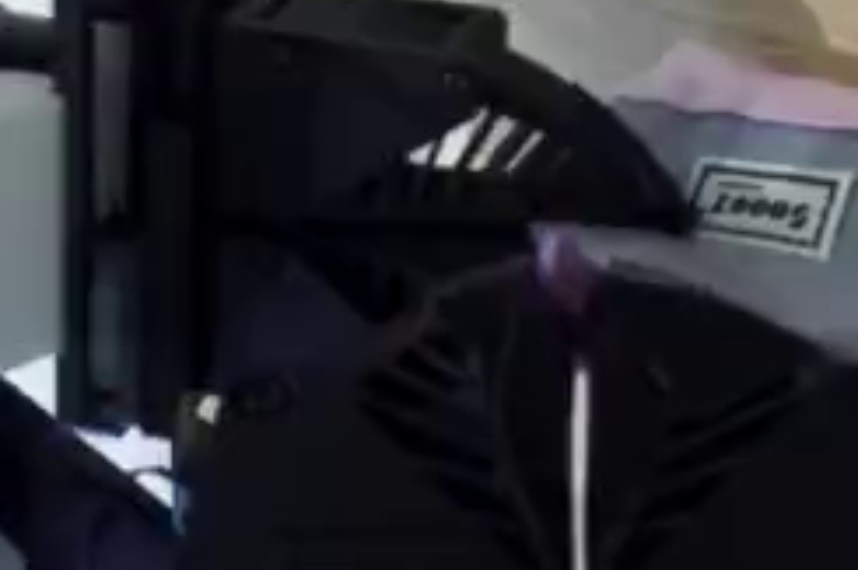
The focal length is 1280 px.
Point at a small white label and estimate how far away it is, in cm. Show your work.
Position in the image: (772, 208)
Endpoints: (689, 197), (842, 216)
Apparent span = √((842 − 689)² + (216 − 197)²) = 154 px
Real span ≈ 3.4 cm
Distance = focal length × real span ÷ apparent span = 1280 × 3.4 ÷ 154 = 28.3 cm
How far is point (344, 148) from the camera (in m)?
0.253
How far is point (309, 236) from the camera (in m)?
0.265
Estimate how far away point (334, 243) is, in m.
0.266
